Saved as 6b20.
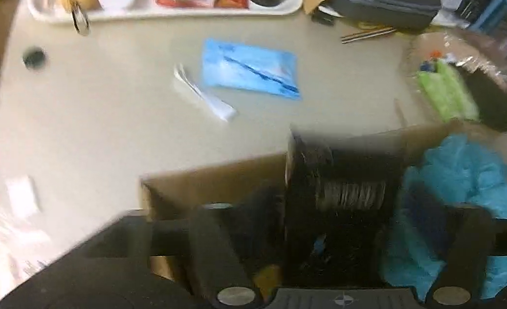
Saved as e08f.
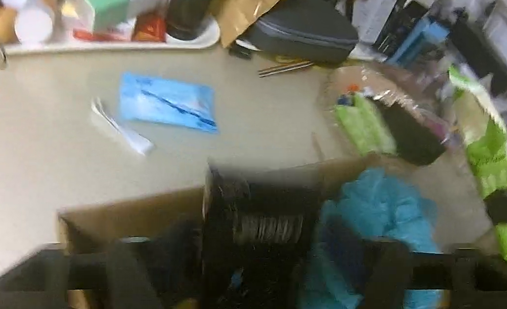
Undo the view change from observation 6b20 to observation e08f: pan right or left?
Left.

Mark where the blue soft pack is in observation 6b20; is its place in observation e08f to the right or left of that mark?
Left.

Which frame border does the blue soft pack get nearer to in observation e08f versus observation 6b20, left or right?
Left.

